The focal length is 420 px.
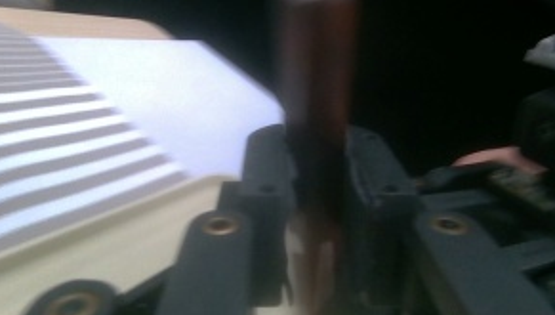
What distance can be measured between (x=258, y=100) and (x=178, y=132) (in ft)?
0.560

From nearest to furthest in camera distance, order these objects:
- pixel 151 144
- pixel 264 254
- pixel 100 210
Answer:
pixel 264 254, pixel 100 210, pixel 151 144

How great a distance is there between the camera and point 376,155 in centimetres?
8.9

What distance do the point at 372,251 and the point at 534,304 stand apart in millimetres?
28

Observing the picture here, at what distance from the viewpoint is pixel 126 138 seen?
13.06 inches

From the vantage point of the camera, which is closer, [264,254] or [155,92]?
[264,254]

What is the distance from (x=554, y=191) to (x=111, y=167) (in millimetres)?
263

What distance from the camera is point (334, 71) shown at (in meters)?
0.085

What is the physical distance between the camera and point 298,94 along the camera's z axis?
0.087 metres

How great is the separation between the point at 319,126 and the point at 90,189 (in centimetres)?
22.5

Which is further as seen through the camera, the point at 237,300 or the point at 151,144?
the point at 151,144

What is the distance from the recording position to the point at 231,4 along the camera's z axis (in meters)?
1.047

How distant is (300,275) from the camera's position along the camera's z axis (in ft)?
0.318

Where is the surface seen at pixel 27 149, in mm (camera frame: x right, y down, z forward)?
(-166, -5, 271)

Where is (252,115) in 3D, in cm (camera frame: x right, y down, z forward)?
(-2.9, -4.9, 48.2)

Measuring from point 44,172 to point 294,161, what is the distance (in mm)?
229

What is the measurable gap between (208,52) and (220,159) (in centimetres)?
26.3

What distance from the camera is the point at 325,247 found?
3.76 inches

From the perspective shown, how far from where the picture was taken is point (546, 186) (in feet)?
0.534

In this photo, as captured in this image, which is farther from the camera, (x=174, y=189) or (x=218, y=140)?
(x=218, y=140)

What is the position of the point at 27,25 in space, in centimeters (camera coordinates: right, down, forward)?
(-27.2, -14.3, 43.7)

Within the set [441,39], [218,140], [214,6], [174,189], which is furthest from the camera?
[214,6]

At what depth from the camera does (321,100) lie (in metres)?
0.086
